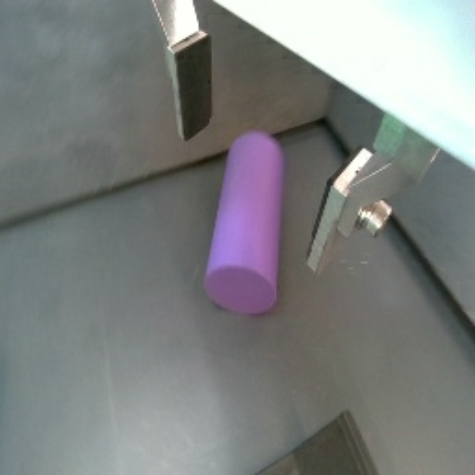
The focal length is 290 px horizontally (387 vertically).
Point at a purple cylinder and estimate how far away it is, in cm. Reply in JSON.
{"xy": [243, 264], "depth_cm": 18.2}
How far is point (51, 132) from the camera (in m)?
0.251
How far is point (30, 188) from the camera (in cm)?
25.3
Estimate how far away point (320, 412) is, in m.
0.187
